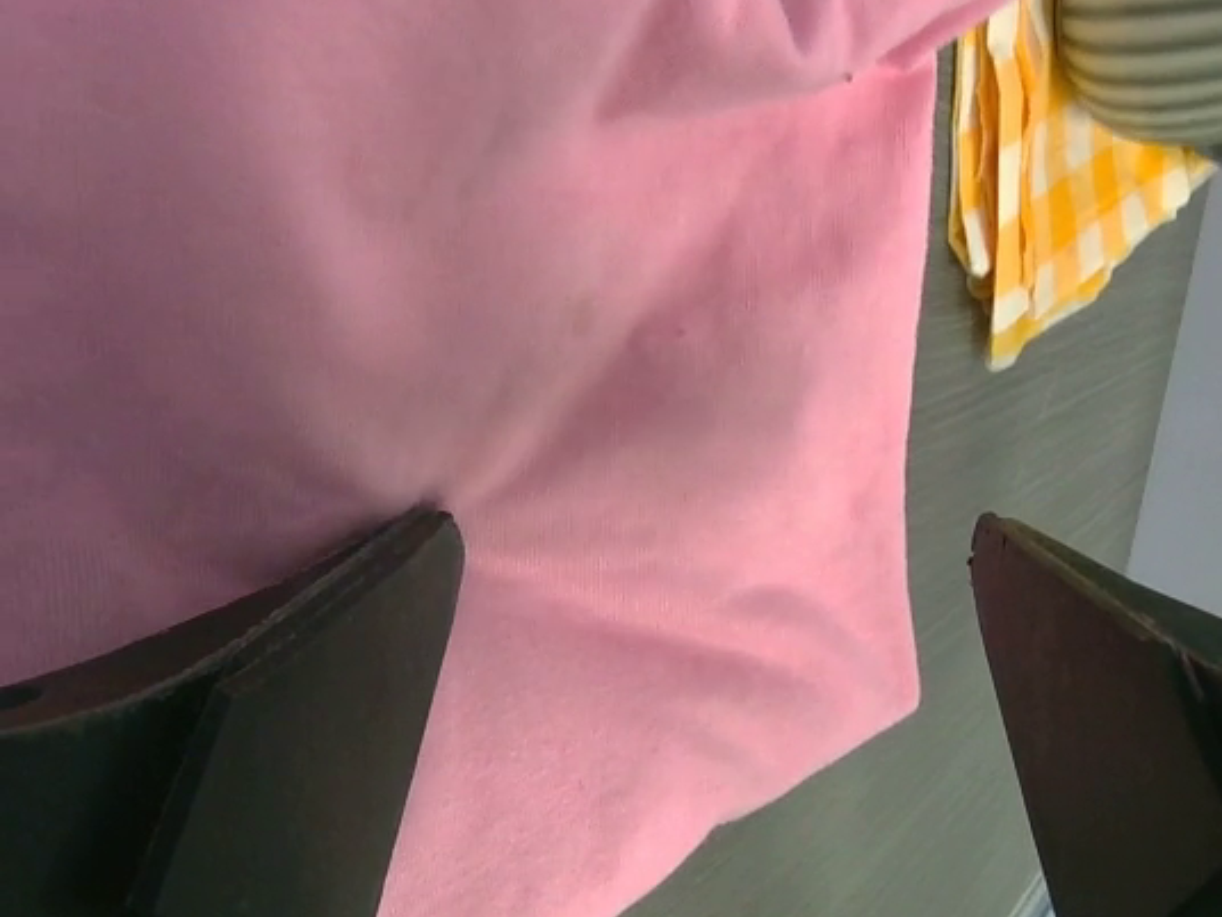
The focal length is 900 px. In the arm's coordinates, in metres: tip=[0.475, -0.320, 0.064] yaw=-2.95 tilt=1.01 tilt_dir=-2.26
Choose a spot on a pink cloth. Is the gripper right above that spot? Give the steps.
Pink cloth: pixel (493, 188)
Spot straight below the gripper: (612, 491)
Gap right in the picture ≈ -0.019 m
Gap up in the picture ≈ 0.055 m
Picture right, in the arm's axes = (cos(yaw), sin(yaw)) = (cos(-2.95), sin(-2.95)) = (-0.982, -0.190)
Picture up, in the arm's axes = (-sin(yaw), cos(yaw)) = (0.190, -0.982)
Move = gap right · picture right + gap up · picture up = -0.019 · (-0.982, -0.190) + 0.055 · (0.190, -0.982) = (0.029, -0.050) m
Goal = tip + move = (0.475, -0.320) + (0.029, -0.050) = (0.504, -0.370) m
Distance to move = √(0.029² + (-0.050)²) = 0.058 m
Lined up (within 0.02 m)? 0.058 ≥ 0.02, so no
